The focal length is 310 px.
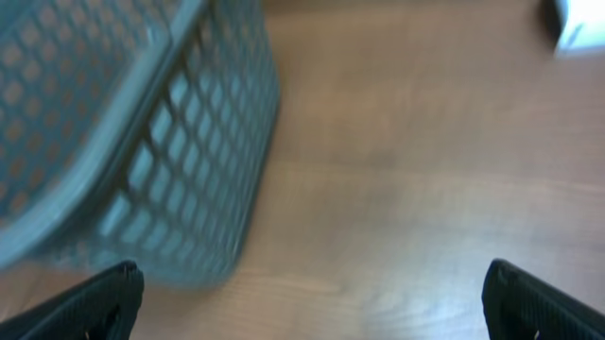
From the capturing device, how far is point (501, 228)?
35.7 centimetres

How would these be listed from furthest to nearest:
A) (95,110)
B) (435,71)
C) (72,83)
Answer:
1. (435,71)
2. (95,110)
3. (72,83)

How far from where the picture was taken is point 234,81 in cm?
32.4

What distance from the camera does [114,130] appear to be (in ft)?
0.565

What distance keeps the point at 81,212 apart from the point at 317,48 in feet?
1.781

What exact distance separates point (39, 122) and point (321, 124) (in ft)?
1.245

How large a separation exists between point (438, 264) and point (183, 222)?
280mm

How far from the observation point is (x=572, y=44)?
1.422 ft

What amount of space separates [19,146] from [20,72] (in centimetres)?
8.7

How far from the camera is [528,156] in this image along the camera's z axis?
0.394m

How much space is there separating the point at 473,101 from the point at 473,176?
0.428 ft

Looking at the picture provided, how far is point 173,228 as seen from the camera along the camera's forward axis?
24.3 cm

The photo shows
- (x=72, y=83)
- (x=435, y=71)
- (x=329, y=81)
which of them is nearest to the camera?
(x=72, y=83)

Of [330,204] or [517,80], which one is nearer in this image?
[330,204]

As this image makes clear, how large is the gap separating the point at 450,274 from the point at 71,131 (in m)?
0.516

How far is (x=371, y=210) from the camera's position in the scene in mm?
407

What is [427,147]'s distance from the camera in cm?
43.6

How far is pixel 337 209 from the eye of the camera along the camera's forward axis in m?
0.419

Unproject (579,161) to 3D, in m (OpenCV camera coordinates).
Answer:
(0.341, -0.012, 0.377)

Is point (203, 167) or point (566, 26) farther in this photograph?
point (566, 26)

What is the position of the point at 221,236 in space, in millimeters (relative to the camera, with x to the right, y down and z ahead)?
(-90, 71, 333)

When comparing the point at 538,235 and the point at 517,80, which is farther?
the point at 517,80

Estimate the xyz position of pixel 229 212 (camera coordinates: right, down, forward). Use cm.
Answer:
(-8.4, 4.6, 34.5)
